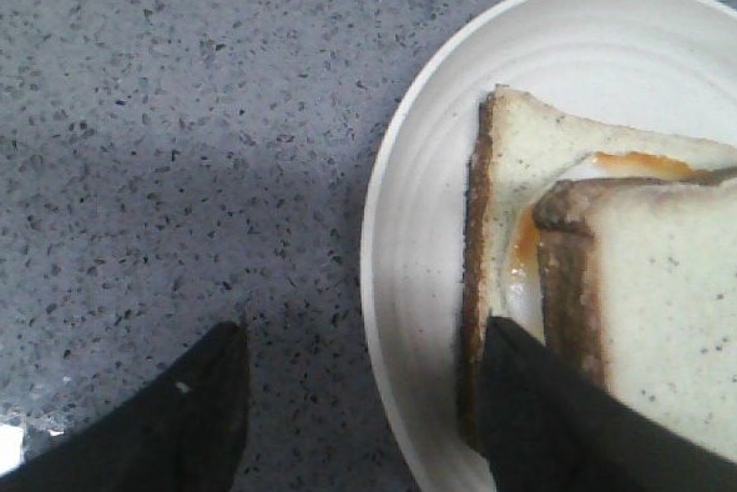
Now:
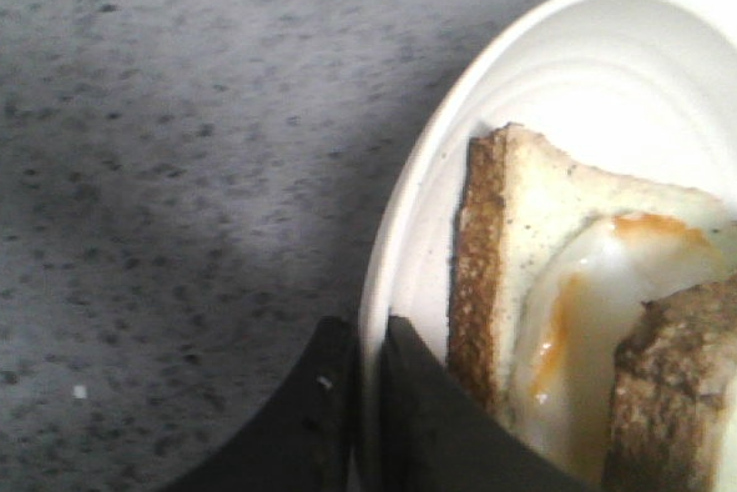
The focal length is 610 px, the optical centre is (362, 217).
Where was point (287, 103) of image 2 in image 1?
[354, 72]
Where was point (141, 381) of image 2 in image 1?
[303, 277]
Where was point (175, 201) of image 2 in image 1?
[295, 156]
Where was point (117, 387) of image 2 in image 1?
[289, 283]
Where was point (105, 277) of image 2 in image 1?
[263, 213]
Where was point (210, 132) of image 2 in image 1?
[306, 106]
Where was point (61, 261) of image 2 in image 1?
[235, 207]
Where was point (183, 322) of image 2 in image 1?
[321, 235]
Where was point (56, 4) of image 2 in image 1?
[193, 51]
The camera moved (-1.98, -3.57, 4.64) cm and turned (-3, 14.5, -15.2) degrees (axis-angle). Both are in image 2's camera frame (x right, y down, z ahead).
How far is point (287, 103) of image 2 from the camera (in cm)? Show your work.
Same point in image 1: (354, 72)
Lens distortion: small
Corrected for the turn = (354, 72) rotated by (3, -14.5, 15.2) degrees = (241, 16)
Disparity in y = 16 - 103 = -87 px
Pixels from centre = 16 - 217 = -201 px
Depth = (focal length * move down - pixels from centre * move ahead) / disparity = (610 * (-3.57) - (-201) * 4.64) / (-87) = (-2177.7 - (-932.64)) / (-87) = -1245.06 / (-87) = 14.3 cm
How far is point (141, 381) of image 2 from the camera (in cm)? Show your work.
Same point in image 1: (303, 277)
Lens distortion: small
Corrected for the turn = (303, 277) rotated by (3, -14.5, 15.2) degrees = (131, 208)
Disparity in y = 208 - 381 = -173 px
Pixels from centre = 208 - 217 = -9 px
Depth = (focal length * move down - pixels from centre * move ahead) / disparity = (610 * (-3.57) - (-9) * 4.64) / (-173) = (-2177.7 - (-41.76)) / (-173) = -2135.94 / (-173) = 12.3 cm
